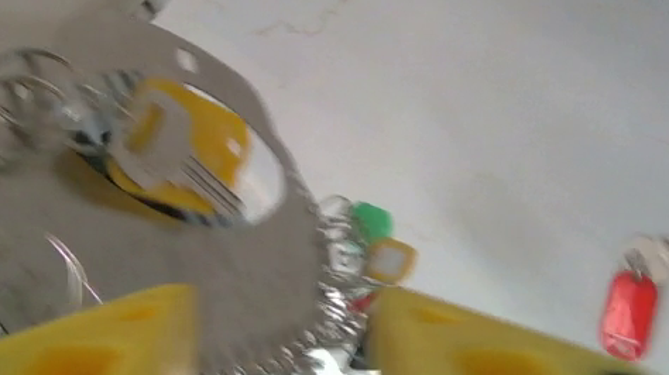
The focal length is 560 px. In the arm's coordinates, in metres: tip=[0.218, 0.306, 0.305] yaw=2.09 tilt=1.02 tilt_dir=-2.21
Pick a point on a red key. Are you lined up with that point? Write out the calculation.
Red key: at (625, 330)
Going straight down, the gripper lands at: (557, 350)
Gap right in the picture ≈ 0.037 m
Gap up in the picture ≈ 0.010 m
Picture right, in the arm's axes = (cos(yaw), sin(yaw)) = (cos(2.09), sin(2.09)) = (-0.496, 0.868)
Picture up, in the arm's axes = (-sin(yaw), cos(yaw)) = (-0.868, -0.496)
Move = gap right × picture right + gap up × picture up = 0.037 × (-0.496, 0.868) + 0.010 × (-0.868, -0.496) = (-0.027, 0.027) m
Target = tip + move = (0.218, 0.306) + (-0.027, 0.027) = (0.191, 0.333) m
Distance to move = √((-0.027)² + 0.027²) = 0.038 m
Lined up (within 0.02 m)? 0.038 ≥ 0.02, so no
